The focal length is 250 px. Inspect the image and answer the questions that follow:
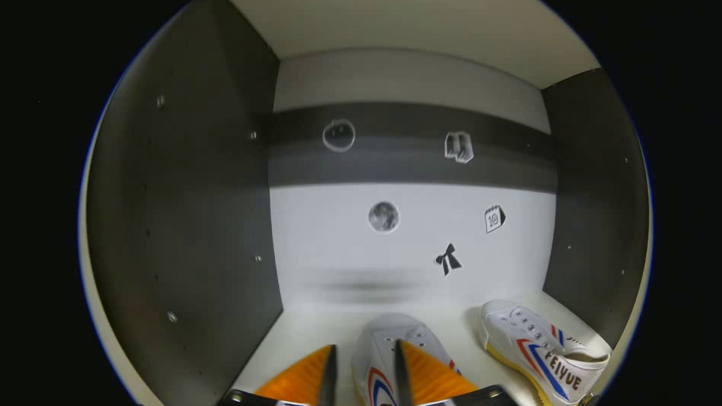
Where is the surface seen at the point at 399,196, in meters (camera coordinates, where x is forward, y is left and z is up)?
(0.495, -0.079, 0.016)

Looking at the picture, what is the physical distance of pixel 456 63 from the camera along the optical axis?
0.473 metres

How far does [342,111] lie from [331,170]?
0.474 feet

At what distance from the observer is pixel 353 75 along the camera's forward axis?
46.6cm

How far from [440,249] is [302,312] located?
0.364 m

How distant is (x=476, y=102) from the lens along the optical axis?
1.593 ft

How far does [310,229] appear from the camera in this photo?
492mm

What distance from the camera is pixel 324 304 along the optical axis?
0.511m

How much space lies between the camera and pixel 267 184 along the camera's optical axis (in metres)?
0.492

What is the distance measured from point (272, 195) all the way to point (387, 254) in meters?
0.283

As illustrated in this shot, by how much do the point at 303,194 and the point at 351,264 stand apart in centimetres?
19.9

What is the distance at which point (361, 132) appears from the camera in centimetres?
47.8

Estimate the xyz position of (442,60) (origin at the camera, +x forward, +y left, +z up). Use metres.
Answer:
(0.471, -0.192, 0.404)

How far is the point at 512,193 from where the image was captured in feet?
1.688

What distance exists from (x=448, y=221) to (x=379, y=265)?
0.187 metres

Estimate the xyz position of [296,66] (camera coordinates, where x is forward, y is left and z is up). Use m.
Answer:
(0.458, 0.144, 0.360)

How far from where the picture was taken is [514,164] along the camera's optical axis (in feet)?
1.661

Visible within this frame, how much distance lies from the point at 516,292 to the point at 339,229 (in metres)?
0.545
